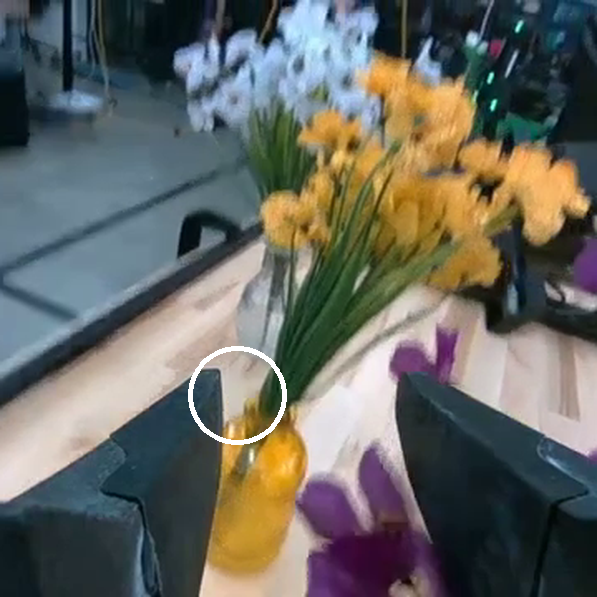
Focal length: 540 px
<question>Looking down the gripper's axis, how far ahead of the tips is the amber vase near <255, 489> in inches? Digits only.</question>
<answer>7.1</answer>
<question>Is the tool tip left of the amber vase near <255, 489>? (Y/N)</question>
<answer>N</answer>
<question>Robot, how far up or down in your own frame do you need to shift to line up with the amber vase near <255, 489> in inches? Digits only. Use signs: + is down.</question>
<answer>+6.7</answer>
